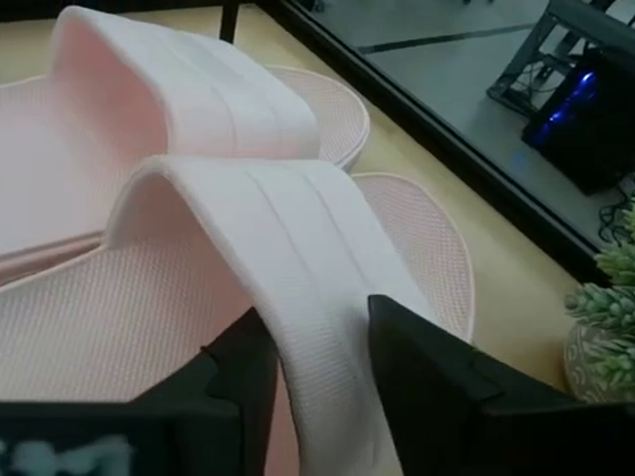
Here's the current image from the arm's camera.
How far does the camera sit from the spot at pixel (201, 431)?
A) 36 cm
B) 8 cm
C) 4 cm
D) 17 cm
C
Give the depth of the spot at pixel (552, 247) relative to the camera.
A) 15 cm
B) 31 cm
C) 22 cm
B
Taking depth into account, what's the distance between the spot at pixel (197, 21) and the spot at pixel (175, 341)?
A) 19 cm
B) 36 cm
B
Between the spot at pixel (86, 76) and the spot at pixel (175, 341), which is further from where the shot was taken?
A) the spot at pixel (86, 76)
B) the spot at pixel (175, 341)
A
